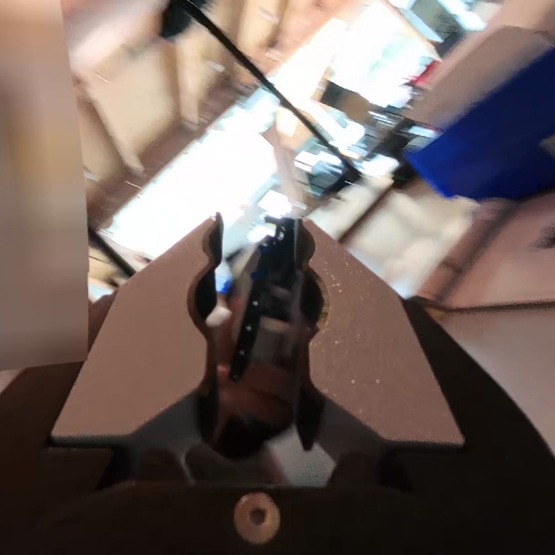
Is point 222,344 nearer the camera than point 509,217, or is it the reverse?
Point 222,344.
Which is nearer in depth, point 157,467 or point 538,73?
Point 157,467.
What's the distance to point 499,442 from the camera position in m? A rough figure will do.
0.07 m.
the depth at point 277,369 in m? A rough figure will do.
0.27 m.
